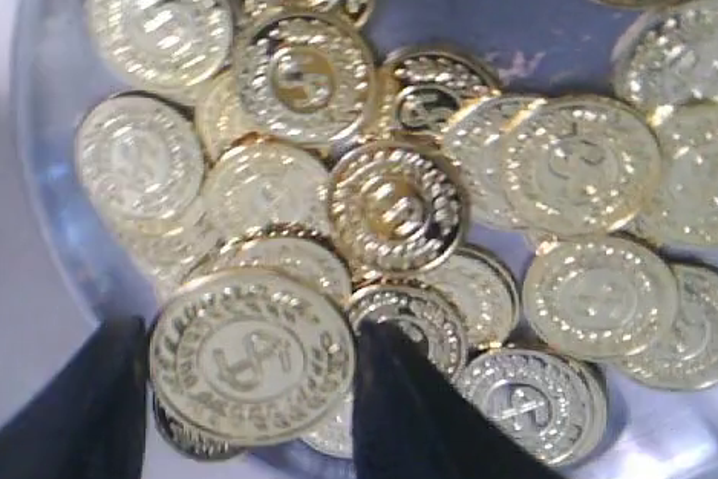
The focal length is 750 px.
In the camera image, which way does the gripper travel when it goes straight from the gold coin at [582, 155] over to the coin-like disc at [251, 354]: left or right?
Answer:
Left.
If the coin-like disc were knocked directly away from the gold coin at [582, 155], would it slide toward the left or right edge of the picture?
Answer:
Left.
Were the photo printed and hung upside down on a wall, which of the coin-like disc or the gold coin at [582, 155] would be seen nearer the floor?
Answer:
The gold coin.
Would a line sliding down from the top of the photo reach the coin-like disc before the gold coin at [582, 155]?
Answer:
No.
